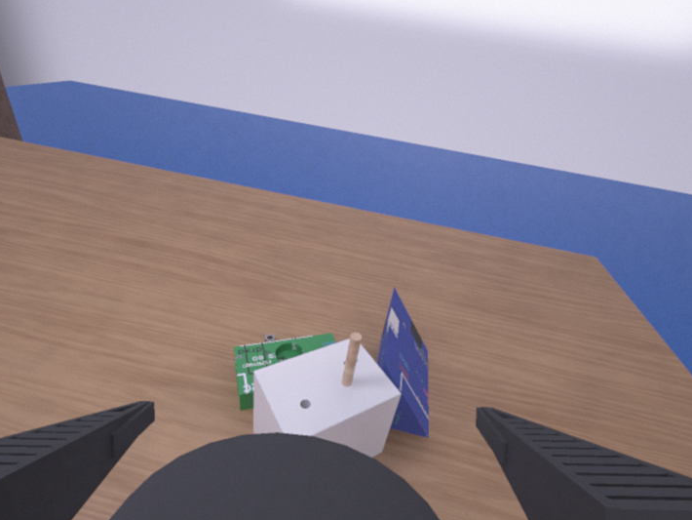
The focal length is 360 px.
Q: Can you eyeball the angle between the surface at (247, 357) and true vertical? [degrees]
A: 90 degrees
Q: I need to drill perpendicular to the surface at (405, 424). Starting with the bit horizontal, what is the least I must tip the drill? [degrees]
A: 0 degrees
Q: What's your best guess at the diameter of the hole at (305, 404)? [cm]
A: 0.7 centimetres
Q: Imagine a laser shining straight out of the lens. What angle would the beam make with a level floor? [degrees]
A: 32 degrees
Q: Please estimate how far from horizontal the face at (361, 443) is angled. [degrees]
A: 90 degrees
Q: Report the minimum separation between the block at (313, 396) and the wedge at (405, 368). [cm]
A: 0.5 centimetres
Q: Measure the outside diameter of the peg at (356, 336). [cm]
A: 0.8 centimetres
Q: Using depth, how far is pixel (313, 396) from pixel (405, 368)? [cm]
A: 10.6 centimetres
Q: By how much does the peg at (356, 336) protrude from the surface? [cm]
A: 4.5 centimetres
